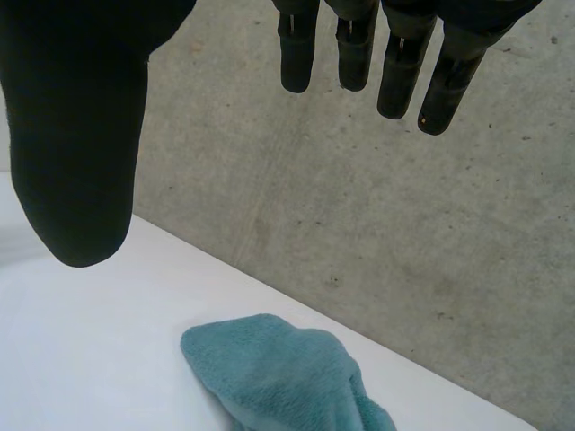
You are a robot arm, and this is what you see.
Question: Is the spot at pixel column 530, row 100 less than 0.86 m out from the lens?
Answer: Yes.

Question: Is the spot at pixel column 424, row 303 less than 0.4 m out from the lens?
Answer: No.

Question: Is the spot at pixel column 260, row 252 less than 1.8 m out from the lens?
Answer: Yes.

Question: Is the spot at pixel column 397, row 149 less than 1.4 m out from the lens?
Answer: Yes.

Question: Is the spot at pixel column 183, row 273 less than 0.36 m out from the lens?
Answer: No.

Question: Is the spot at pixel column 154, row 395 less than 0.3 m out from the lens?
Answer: No.

